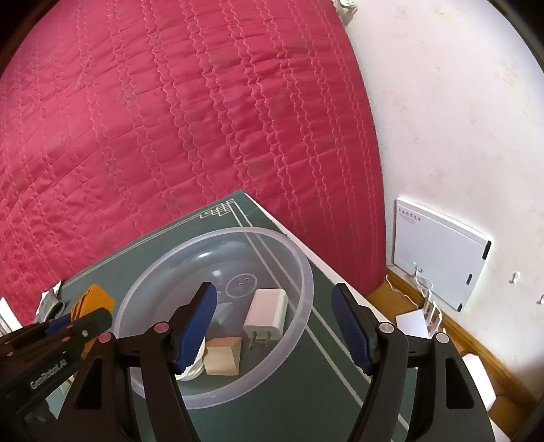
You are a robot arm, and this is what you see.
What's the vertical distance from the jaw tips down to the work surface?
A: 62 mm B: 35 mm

A

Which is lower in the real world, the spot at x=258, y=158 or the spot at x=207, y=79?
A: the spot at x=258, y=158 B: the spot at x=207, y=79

A

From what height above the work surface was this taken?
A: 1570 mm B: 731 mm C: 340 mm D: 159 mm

D

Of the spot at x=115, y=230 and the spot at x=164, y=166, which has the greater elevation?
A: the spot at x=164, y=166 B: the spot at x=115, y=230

A

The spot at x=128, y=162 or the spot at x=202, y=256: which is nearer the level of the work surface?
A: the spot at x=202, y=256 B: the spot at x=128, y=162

A

